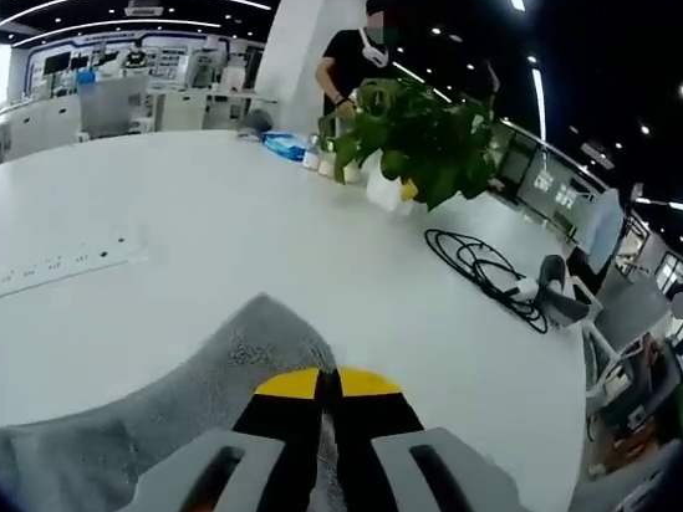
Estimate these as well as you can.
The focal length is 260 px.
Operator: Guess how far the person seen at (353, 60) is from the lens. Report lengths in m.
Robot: about 1.088 m
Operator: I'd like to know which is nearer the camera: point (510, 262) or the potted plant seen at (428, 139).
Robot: the potted plant seen at (428, 139)
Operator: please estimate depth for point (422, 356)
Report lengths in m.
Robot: about 0.263 m
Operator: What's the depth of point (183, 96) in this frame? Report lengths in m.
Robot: about 1.728 m
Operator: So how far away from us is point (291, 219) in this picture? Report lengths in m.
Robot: about 0.409 m
